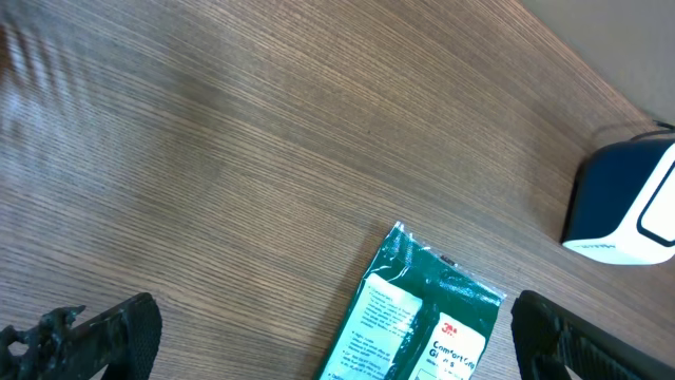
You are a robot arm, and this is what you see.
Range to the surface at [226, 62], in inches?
9.5 inches

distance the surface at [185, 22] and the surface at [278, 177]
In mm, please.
124 millimeters

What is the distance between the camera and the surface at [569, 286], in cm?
36.6 centimeters

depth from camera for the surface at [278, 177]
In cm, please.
25.3 centimeters

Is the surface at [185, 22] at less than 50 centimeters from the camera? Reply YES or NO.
YES

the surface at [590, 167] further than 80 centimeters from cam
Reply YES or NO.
NO

